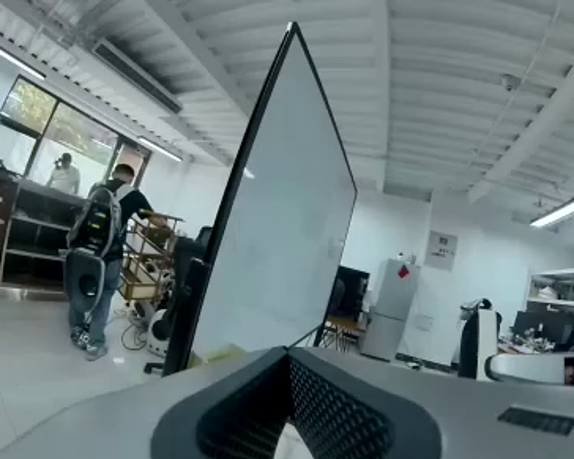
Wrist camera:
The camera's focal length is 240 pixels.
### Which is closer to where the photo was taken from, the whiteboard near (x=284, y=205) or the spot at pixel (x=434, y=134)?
The whiteboard near (x=284, y=205).

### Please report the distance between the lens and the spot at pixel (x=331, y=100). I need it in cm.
247.5 centimetres.

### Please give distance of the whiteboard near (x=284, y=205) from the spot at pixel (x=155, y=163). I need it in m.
5.363 metres.

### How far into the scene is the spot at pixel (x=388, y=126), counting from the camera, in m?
2.608 metres.

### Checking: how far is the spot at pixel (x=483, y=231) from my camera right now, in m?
3.498 metres.

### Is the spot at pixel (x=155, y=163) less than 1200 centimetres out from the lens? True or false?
True.

